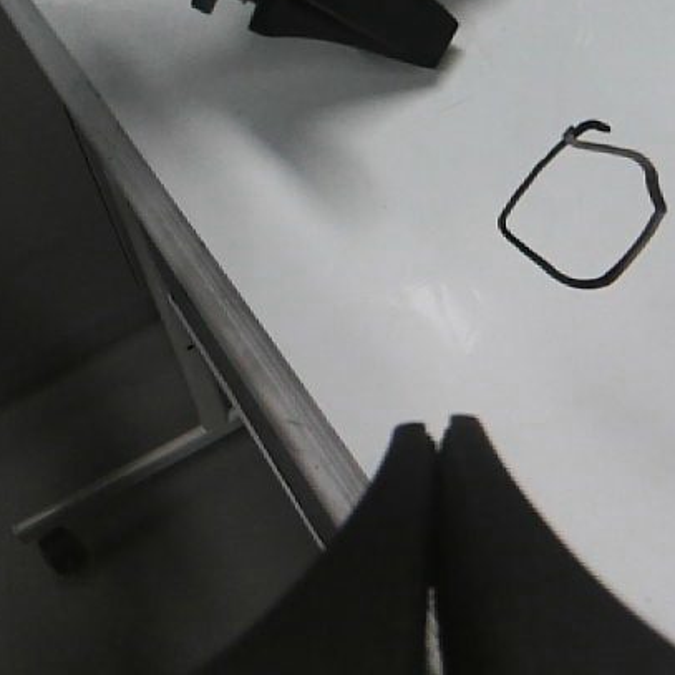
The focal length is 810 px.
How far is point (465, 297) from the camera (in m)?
0.304
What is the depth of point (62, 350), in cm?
136.5
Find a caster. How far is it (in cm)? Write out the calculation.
Pixel: (58, 543)
Endpoints: (48, 531), (78, 571)
Span in pixels = √((78 − 48)² + (571 − 531)²) = 50 px
True span ≈ 7.5 cm
Distance from the camera = focal length × true span / span in pixels = 810 × 7.5 / 50 = 121.5 cm
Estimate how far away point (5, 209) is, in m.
1.144
